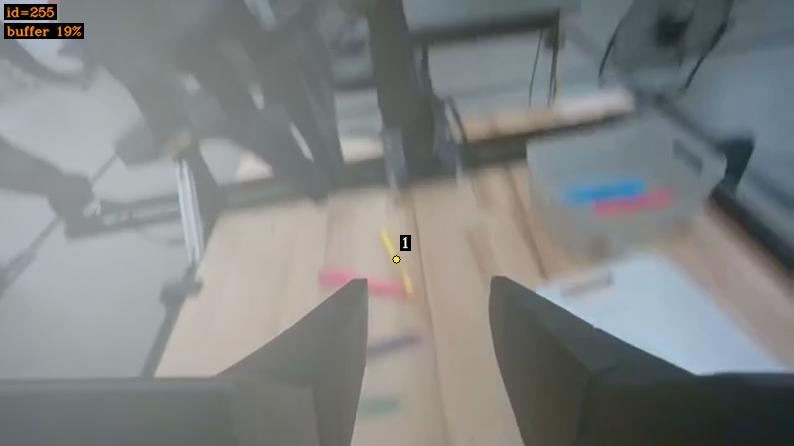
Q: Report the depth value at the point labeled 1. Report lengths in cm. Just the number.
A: 54.4
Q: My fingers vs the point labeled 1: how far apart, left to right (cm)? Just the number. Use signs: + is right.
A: -0.7
